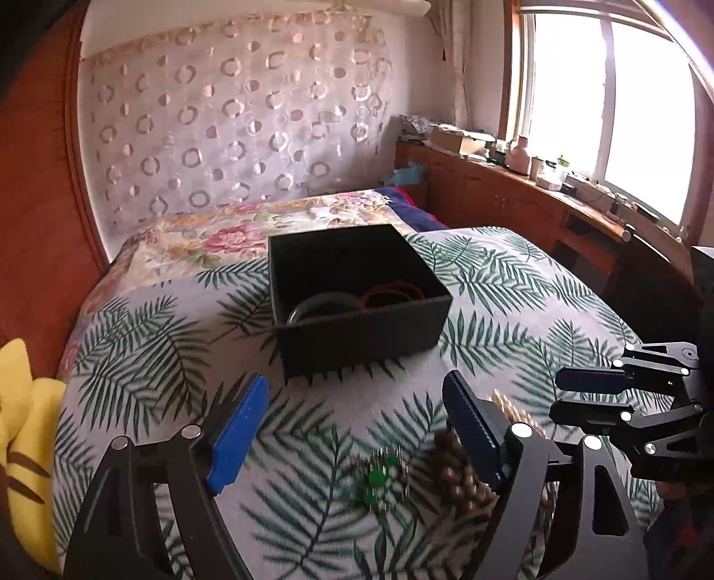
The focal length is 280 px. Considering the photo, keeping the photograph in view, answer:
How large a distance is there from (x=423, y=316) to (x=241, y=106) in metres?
1.98

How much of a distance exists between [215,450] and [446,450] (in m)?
0.14

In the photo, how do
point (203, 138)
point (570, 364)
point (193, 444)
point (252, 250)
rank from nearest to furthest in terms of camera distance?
point (193, 444) < point (570, 364) < point (252, 250) < point (203, 138)

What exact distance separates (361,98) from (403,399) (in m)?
2.16

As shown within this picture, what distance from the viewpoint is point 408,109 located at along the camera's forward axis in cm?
181.9

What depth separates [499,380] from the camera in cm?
19.9

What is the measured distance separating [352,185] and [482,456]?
7.341 feet

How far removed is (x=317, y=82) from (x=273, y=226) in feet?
4.28

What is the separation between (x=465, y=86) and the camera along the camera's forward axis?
1.49 metres

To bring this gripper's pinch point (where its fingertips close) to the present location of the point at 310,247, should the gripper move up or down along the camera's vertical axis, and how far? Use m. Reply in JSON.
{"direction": "up", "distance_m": 0.090}

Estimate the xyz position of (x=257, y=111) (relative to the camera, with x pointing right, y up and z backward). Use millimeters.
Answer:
(-679, 1323, -1456)

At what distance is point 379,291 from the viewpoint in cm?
25.8

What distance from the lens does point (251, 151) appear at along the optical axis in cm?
162.5

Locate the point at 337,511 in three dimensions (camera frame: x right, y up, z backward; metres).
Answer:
(-0.011, -0.121, -0.126)

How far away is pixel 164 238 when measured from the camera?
953 millimetres

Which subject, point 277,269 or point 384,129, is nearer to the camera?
point 277,269

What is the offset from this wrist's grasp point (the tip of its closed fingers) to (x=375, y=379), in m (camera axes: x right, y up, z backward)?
(0.015, -0.022, -0.072)

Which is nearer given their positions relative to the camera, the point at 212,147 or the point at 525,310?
the point at 525,310

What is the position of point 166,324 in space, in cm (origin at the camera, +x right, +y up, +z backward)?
(-19.7, -2.1, -23.4)

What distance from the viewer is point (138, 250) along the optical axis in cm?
84.5

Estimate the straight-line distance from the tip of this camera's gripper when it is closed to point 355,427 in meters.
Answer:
0.06

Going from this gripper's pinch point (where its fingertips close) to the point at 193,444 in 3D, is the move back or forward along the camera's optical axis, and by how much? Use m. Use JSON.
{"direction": "back", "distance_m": 0.067}

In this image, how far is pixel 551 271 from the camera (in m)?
0.34

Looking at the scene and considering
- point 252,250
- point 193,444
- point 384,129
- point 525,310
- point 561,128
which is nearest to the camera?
point 193,444

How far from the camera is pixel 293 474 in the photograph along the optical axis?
5.64 inches

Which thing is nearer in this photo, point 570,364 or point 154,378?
point 154,378
